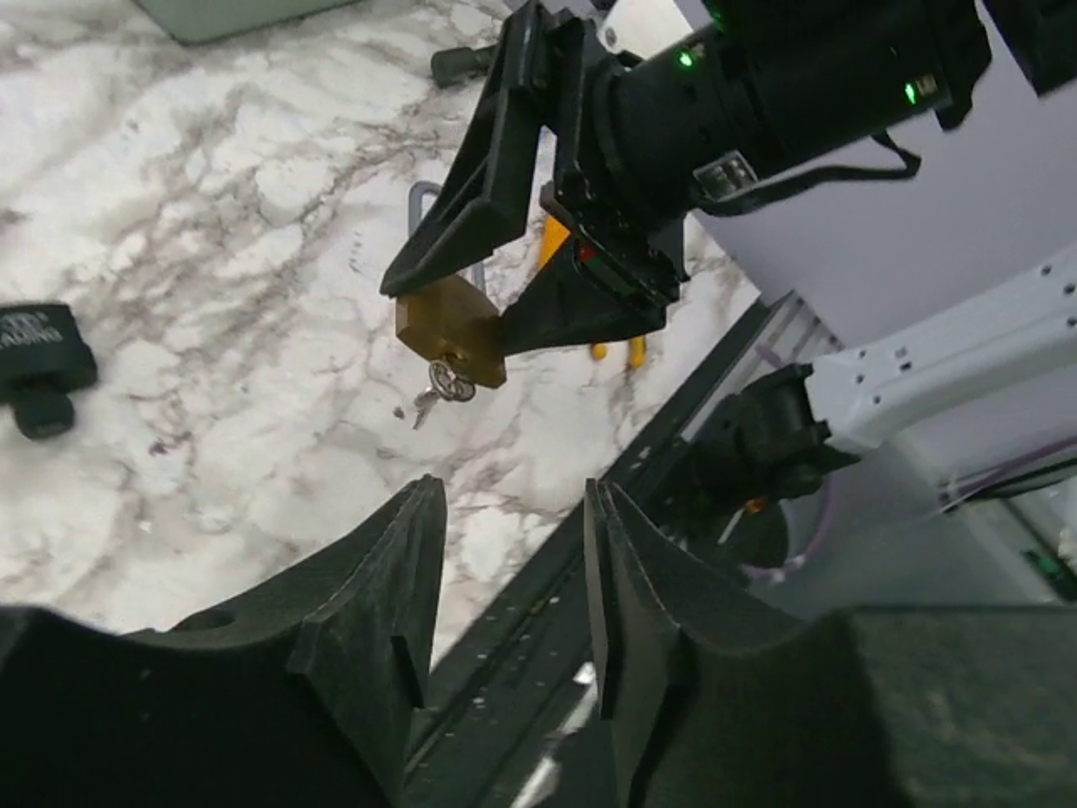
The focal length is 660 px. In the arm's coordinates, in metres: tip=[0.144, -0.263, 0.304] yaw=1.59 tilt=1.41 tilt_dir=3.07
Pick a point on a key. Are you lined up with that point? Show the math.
Key: pixel (441, 384)
Where the gripper would land if lowered vertically: (293, 666)
Error right in the image ≈ 0.014 m
Error up in the image ≈ 0.089 m
Image right, in the arm's axes = (cos(yaw), sin(yaw)) = (cos(1.59), sin(1.59)) = (-0.019, 1.000)
Image up, in the arm's axes = (-sin(yaw), cos(yaw)) = (-1.000, -0.019)
Move = error right · image right + error up · image up = 0.014 · (-0.019, 1.000) + 0.089 · (-1.000, -0.019) = (-0.089, 0.012) m
New position = tip + move = (0.144, -0.263) + (-0.089, 0.012) = (0.055, -0.251) m
Length of the move = √((-0.089)² + 0.012²) = 0.090 m
Lined up (within 0.02 m)? 0.090 ≥ 0.02, so no
